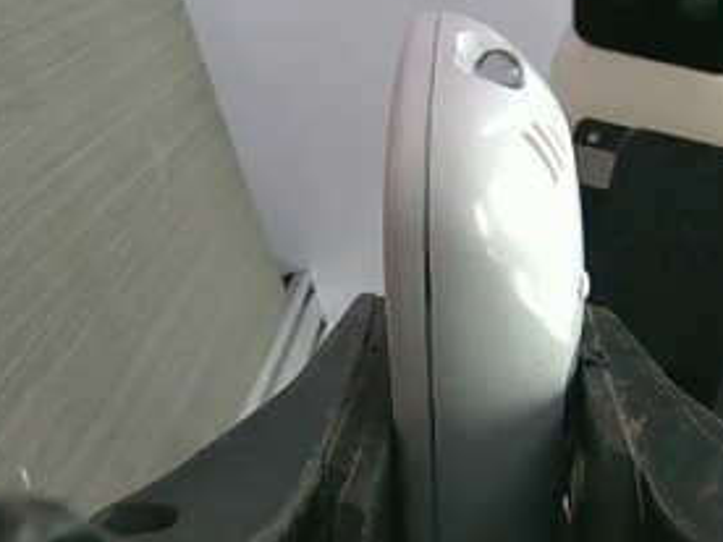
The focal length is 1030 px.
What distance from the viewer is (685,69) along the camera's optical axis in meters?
0.22

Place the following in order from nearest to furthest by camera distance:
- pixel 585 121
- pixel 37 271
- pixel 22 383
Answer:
pixel 585 121 → pixel 22 383 → pixel 37 271

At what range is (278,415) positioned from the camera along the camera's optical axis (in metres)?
0.10

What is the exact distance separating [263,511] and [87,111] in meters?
0.47

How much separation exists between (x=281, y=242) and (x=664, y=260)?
1.892 ft

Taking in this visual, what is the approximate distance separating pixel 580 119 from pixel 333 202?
527mm

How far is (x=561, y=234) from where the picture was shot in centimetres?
10.0

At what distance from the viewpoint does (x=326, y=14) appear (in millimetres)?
707

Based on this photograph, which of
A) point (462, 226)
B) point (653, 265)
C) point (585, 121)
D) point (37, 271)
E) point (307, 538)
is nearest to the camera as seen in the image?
point (307, 538)

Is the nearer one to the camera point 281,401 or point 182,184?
point 281,401

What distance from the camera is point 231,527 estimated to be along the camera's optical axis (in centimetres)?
7.3

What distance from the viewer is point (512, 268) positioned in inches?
3.75

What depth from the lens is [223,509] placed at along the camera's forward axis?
7.8cm

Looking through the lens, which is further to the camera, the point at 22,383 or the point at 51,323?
the point at 51,323

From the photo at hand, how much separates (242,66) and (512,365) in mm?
651

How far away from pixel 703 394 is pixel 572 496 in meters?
0.10

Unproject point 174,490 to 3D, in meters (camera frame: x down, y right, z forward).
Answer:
(0.017, -0.014, 0.084)

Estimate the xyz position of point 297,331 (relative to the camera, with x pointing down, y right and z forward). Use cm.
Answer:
(4.2, -4.3, 74.8)

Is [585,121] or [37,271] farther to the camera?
[37,271]

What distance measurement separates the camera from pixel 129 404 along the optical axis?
0.49 m

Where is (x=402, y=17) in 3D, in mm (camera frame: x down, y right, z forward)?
(-175, 28, 703)

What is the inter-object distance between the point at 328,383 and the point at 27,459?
1.057 ft

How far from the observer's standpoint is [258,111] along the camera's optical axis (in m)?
0.74
